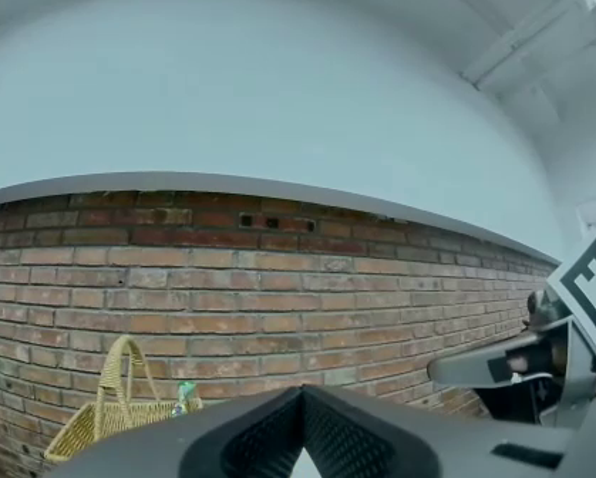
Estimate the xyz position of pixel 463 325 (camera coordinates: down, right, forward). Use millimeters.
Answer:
(354, 739, 762)

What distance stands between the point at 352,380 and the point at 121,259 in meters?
0.759

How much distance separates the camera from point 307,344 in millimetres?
559

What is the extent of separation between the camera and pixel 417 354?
25.62 inches

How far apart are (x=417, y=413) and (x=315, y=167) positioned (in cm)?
56.6

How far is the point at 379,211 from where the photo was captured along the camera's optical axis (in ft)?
2.263

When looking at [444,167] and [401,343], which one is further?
[444,167]

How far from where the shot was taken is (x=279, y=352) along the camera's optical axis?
20.91 inches

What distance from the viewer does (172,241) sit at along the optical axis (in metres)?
0.544

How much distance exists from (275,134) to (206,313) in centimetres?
50.5

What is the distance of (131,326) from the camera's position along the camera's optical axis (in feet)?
1.457

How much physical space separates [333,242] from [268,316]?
30.6cm

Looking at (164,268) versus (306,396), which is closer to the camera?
(306,396)

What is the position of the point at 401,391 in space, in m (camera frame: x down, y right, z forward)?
(0.526, 0.373, 0.591)

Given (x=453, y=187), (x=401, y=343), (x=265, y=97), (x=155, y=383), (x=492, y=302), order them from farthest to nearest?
(x=492, y=302)
(x=453, y=187)
(x=401, y=343)
(x=265, y=97)
(x=155, y=383)

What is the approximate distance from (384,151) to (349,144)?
0.440 ft

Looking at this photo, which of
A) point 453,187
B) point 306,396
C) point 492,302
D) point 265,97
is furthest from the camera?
point 492,302

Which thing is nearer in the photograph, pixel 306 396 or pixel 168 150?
pixel 306 396

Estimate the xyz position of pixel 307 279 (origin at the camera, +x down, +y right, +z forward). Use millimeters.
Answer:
(118, 29, 618)

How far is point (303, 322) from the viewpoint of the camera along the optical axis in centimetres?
57.6

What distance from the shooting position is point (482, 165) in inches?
36.24

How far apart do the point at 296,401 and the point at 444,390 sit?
3.218 feet

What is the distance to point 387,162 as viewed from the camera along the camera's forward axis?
2.161 ft
